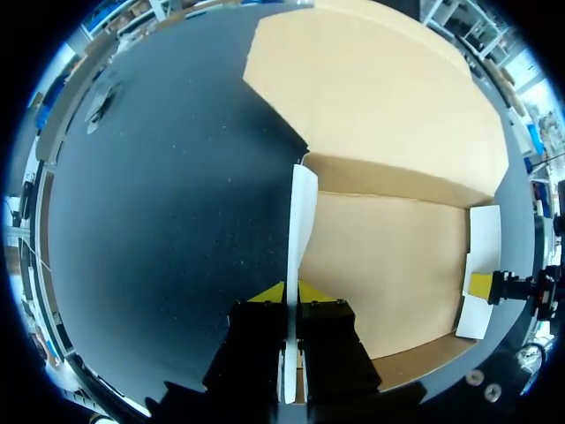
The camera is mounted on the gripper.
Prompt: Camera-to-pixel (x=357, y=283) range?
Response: 11.7 centimetres

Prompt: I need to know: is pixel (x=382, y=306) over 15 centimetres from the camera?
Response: No

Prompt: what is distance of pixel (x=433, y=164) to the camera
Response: 13.3 centimetres

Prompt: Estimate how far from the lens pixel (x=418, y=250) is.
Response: 12.0 centimetres

